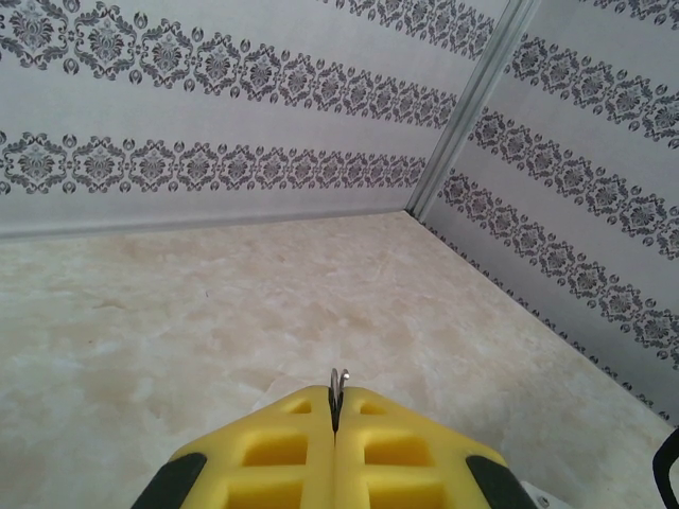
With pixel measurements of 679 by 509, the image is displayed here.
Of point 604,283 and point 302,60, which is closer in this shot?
point 302,60

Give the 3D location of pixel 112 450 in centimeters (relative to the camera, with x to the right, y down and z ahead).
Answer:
(-16.1, 14.1, 30.2)

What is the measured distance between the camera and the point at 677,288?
2.028 feet

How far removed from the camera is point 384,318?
545mm

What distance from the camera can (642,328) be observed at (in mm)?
657

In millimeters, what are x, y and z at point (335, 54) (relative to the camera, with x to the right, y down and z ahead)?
(5, -284, 579)

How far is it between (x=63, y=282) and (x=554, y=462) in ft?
1.78

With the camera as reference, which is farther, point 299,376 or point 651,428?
point 651,428

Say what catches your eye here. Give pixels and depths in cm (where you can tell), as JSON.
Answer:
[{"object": "patterned wall", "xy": [212, 106], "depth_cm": 51.5}, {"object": "keyring", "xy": [340, 379]}]

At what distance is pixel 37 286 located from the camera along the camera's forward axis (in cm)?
39.5

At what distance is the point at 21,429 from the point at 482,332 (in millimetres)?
533

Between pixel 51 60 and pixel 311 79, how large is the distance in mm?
310

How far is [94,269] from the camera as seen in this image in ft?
1.44

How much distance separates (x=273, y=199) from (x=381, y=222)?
0.722 feet

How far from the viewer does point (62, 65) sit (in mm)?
397

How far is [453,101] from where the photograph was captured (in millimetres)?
801

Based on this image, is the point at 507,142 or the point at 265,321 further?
the point at 507,142

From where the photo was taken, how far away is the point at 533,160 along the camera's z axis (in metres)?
0.75
